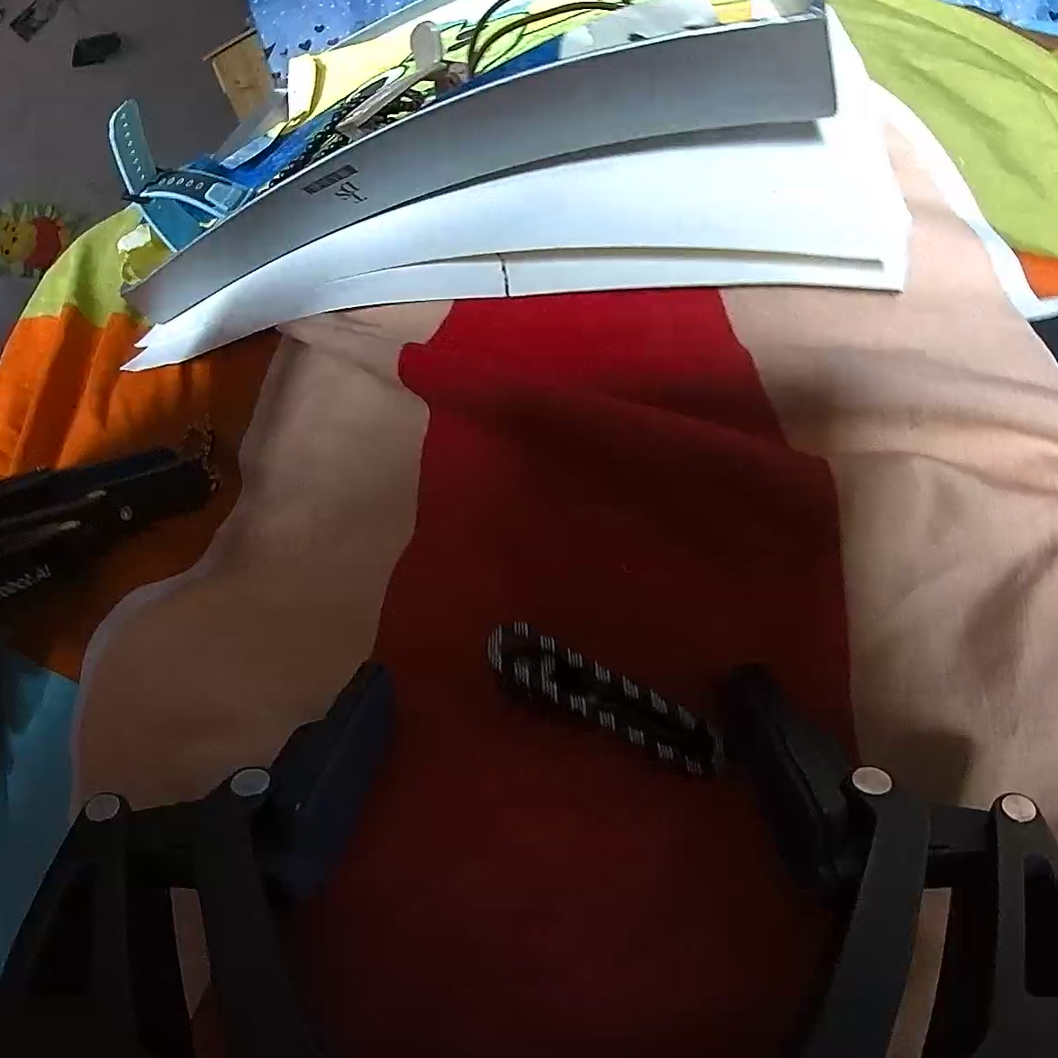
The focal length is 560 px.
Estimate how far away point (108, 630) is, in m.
0.12
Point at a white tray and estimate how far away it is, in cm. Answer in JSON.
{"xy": [534, 125], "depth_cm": 13.2}
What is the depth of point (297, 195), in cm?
15.7
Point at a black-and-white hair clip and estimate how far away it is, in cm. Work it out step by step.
Position in the image: (606, 698)
Opposite edges: (591, 728), (620, 674)
Size in pixels = sqrt((620 - 591)**2 + (728 - 674)**2) = 61 px
Actual size ~ 1.3 cm
Depth = focal length * actual size / size in pixels = 560 * 1.3 / 61 = 11.9 cm
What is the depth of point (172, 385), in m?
0.20
